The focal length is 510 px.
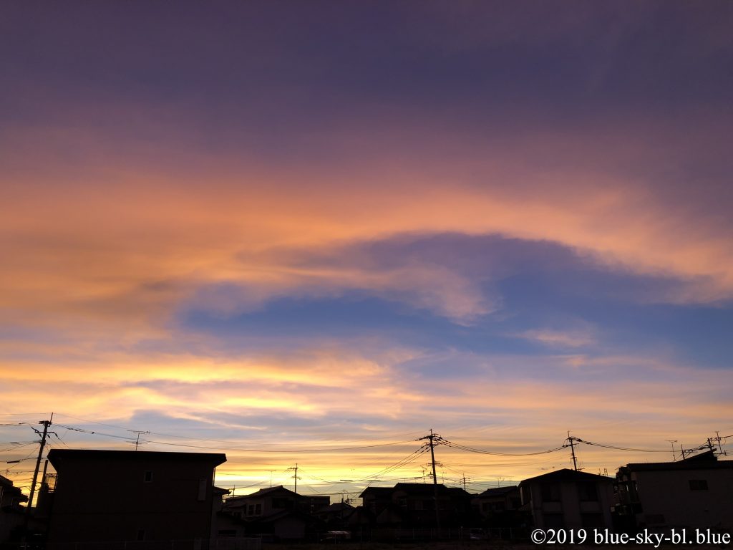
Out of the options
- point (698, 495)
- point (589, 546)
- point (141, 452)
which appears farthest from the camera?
point (698, 495)

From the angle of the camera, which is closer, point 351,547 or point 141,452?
point 141,452

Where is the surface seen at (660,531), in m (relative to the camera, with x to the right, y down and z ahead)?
(28.37, 24.77, 48.78)

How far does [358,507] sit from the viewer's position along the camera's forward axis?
79.4 meters

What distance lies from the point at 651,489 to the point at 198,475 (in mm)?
44946

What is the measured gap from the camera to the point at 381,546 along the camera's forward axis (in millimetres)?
47469

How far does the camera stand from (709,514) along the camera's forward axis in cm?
5016

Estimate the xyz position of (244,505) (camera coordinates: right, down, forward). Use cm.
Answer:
(-1846, 3492, 7644)

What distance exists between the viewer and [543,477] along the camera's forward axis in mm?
56219

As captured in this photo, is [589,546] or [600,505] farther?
[600,505]

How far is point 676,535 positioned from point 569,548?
13.4m

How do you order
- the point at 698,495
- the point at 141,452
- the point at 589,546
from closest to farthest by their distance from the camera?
1. the point at 141,452
2. the point at 589,546
3. the point at 698,495

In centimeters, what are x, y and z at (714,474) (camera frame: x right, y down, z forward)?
(3540, 2031, 5147)

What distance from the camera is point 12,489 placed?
45531 millimetres

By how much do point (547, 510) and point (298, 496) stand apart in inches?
1572

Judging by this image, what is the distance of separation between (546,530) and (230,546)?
34318mm

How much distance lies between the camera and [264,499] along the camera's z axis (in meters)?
72.8

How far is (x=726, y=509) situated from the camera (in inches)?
1972

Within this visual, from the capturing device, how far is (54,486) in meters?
36.2

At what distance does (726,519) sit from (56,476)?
196 ft

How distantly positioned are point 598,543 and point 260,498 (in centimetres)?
4719

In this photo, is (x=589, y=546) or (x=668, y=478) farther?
(x=668, y=478)

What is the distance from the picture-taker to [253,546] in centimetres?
3569
